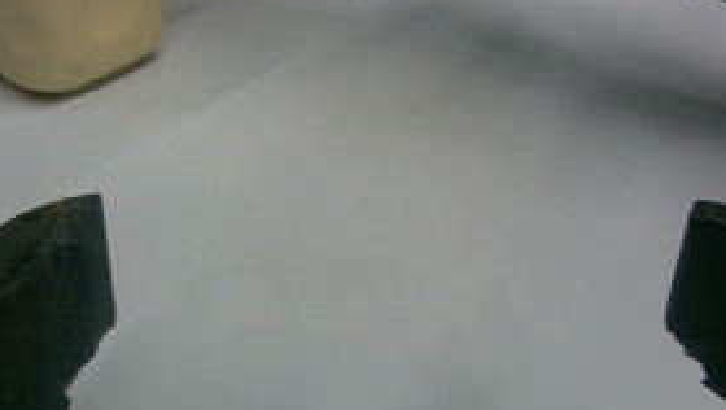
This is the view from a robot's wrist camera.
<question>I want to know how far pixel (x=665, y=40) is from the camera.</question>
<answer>0.412 metres</answer>
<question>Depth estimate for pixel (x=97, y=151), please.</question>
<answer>0.232 metres</answer>
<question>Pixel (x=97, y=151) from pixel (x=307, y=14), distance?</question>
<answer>0.178 metres</answer>
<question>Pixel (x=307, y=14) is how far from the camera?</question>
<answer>0.359 metres</answer>
